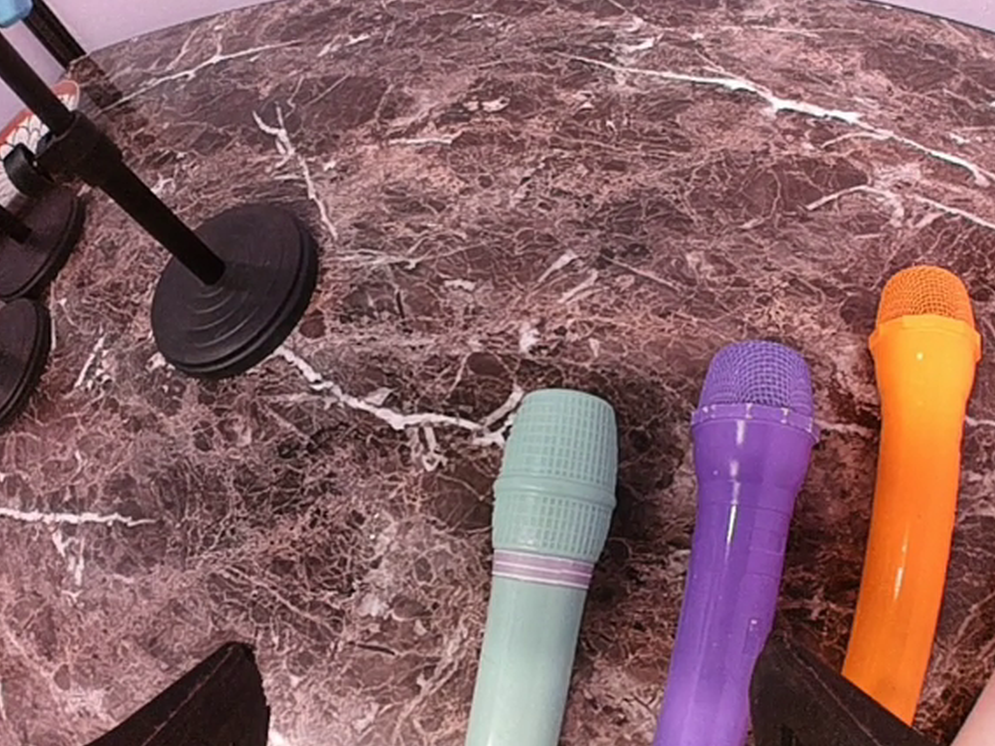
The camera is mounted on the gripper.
**Question:** How far ahead of your fingertips is the orange microphone at [927, 338], counting only the way the gripper faces (centimeters)?
**Answer:** about 11.6 centimeters

**Question:** in gripper frame, up/down to the orange microphone at [927, 338] (centimeters)?
**Answer:** up by 2.0 centimeters

**Question:** Give me the side offset to the orange microphone at [927, 338], measured from the fingertips. Use centimeters.
**Answer:** right by 15.8 centimeters

